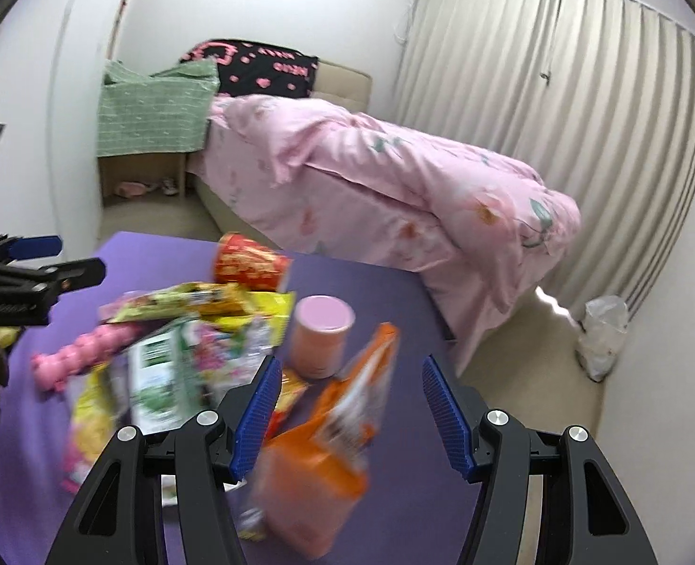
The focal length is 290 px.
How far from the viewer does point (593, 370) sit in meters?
1.14

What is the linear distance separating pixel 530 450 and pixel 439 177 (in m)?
0.44

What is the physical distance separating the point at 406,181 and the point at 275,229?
1.632ft

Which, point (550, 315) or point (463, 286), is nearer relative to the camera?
point (463, 286)

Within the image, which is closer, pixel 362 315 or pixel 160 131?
pixel 362 315

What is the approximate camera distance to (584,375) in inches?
46.04

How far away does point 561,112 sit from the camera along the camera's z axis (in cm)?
139.1

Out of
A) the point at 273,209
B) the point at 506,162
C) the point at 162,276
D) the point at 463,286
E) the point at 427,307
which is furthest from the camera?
the point at 506,162

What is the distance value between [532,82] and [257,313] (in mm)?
2447

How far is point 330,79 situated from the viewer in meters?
1.97

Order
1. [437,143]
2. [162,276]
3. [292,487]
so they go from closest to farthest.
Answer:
[292,487]
[162,276]
[437,143]

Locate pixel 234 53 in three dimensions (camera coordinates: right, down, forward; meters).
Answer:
(-0.774, -1.559, 1.423)

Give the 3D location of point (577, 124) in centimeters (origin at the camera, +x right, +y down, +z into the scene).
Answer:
(158.0, -110.9, 132.9)

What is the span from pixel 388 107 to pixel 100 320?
304.5 cm

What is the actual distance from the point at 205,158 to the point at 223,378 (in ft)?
5.14

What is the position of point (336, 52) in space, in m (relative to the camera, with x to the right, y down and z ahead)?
(-0.099, -1.965, 1.938)

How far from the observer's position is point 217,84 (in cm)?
132.2

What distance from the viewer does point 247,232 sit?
106.9cm

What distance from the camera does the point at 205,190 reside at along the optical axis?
4.899 feet

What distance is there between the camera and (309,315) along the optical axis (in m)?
0.25

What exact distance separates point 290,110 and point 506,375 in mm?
1277

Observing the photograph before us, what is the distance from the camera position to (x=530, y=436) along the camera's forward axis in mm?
65

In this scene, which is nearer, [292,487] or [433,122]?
[292,487]
